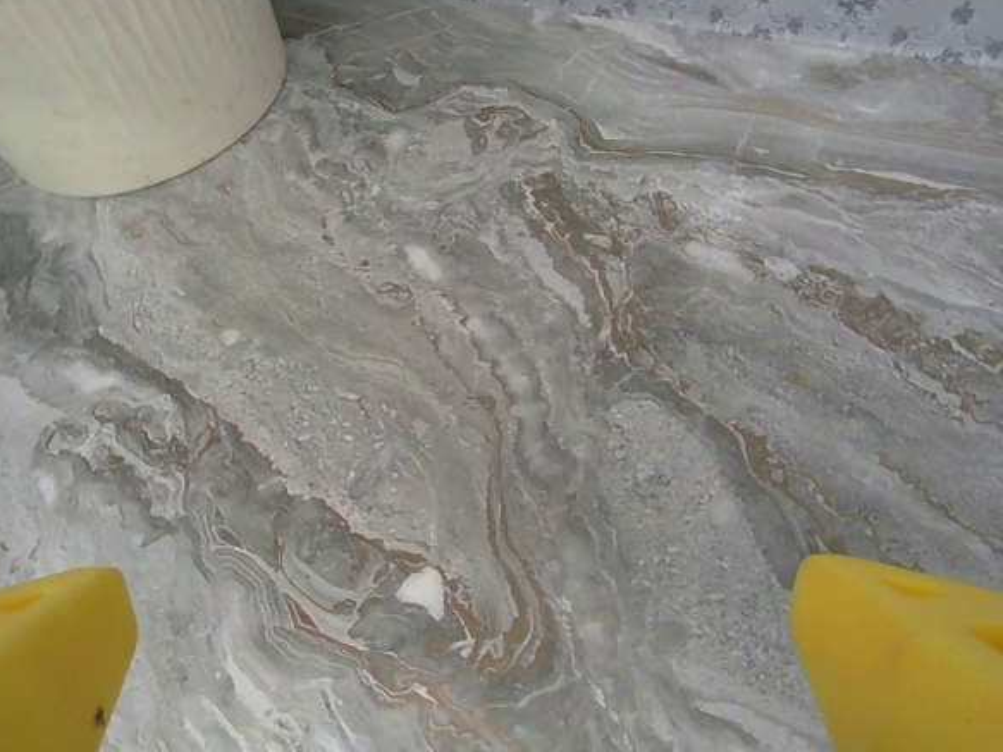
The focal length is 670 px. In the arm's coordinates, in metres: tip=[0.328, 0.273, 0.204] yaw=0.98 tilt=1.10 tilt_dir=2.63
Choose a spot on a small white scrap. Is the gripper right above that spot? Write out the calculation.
Small white scrap: at (424, 589)
Going straight down, the gripper lands at: (548, 748)
Offset right in the image ≈ -0.045 m
Offset up in the image ≈ 0.059 m
Image right, in the arm's axes = (cos(yaw), sin(yaw)) = (cos(0.98), sin(0.98)) = (0.557, 0.830)
Image up, in the arm's axes = (-sin(yaw), cos(yaw)) = (-0.830, 0.557)
Move = offset right × image right + offset up × image up = -0.045 × (0.557, 0.830) + 0.059 × (-0.830, 0.557) = (-0.074, -0.004) m
Goal = tip + move = (0.328, 0.273) + (-0.074, -0.004) = (0.254, 0.269) m
Length of the move = √((-0.074)² + (-0.004)²) = 0.074 m
Lined up (within 0.02 m)? 0.074 ≥ 0.02, so no
